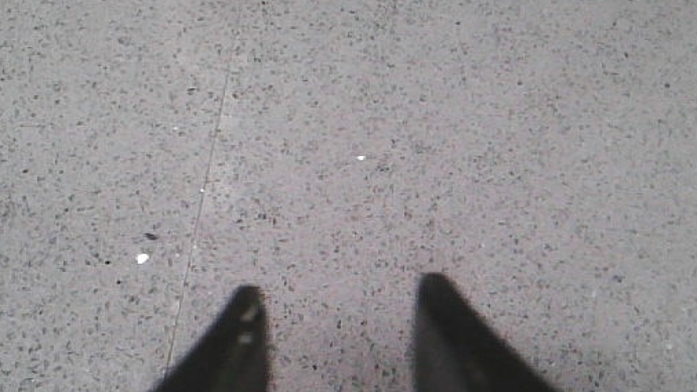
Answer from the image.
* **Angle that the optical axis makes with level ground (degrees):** 67
